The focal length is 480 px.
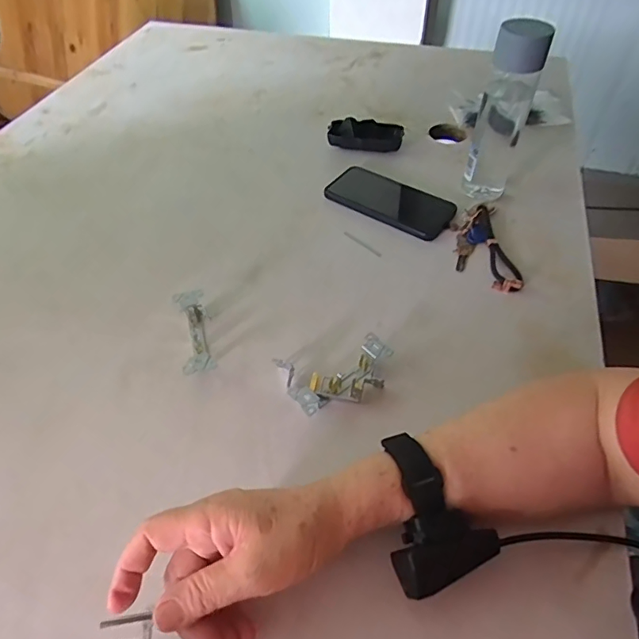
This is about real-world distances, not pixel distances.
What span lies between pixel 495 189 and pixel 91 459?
1.924ft

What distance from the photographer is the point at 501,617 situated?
1.090 feet

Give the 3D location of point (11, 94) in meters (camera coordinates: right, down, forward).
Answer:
(-1.310, -0.956, 2.022)

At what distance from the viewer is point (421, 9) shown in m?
1.409

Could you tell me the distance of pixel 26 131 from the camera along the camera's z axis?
2.596 feet

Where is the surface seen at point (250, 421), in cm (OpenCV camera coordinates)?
(-6.4, 9.4, 43.6)

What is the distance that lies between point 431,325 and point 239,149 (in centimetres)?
43.8

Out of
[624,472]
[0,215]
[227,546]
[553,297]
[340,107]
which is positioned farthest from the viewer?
[340,107]

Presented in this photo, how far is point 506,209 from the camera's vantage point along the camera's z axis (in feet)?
2.110

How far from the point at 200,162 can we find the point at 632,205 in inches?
83.79

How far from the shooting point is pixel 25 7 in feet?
5.750

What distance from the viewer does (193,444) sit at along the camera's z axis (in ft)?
1.391

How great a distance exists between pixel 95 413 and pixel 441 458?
315 millimetres

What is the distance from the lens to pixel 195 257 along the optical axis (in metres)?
0.576

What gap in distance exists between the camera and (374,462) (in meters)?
0.338

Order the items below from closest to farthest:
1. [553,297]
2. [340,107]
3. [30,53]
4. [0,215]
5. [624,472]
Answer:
[624,472], [553,297], [0,215], [340,107], [30,53]

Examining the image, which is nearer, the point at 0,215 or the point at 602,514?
the point at 602,514

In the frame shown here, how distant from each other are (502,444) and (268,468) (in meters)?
0.191

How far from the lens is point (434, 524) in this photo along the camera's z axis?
0.321 meters

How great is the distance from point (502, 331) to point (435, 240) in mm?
152

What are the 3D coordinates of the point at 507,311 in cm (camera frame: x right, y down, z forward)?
(20.4, -0.9, 51.5)

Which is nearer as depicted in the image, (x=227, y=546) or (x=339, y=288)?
(x=227, y=546)

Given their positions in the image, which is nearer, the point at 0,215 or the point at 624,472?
the point at 624,472
